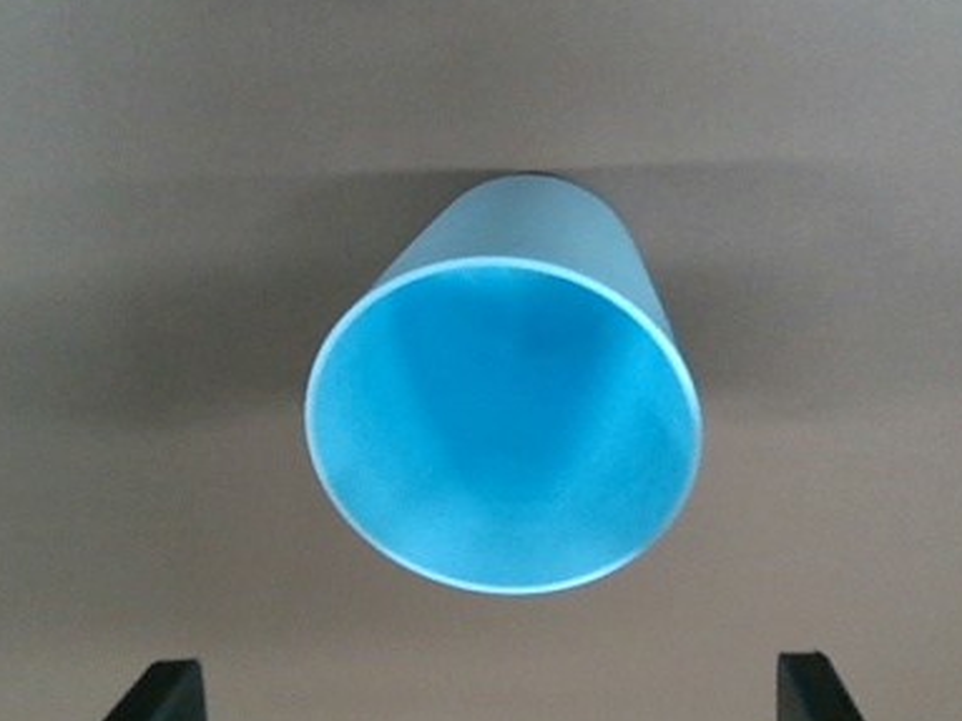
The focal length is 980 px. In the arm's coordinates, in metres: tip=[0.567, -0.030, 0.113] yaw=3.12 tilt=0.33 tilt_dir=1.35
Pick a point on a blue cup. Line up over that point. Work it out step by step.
Blue cup: at (506, 420)
Spot straight below the gripper: (543, 351)
Gap right in the picture ≈ -0.009 m
Gap up in the picture ≈ -0.008 m
Picture right, in the arm's axes = (cos(yaw), sin(yaw)) = (cos(3.12), sin(3.12)) = (-1.000, 0.022)
Picture up, in the arm's axes = (-sin(yaw), cos(yaw)) = (-0.022, -1.000)
Move = gap right * picture right + gap up * picture up = -0.009 * (-1.000, 0.022) + (-0.008) * (-0.022, -1.000) = (0.009, 0.008) m
Goal = tip + move = (0.567, -0.030) + (0.009, 0.008) = (0.576, -0.022) m
Length of the move = sqrt(0.009^2 + 0.008^2) = 0.012 m
Lined up to begin with (within 0.02 m)? 0.012 < 0.02, so yes
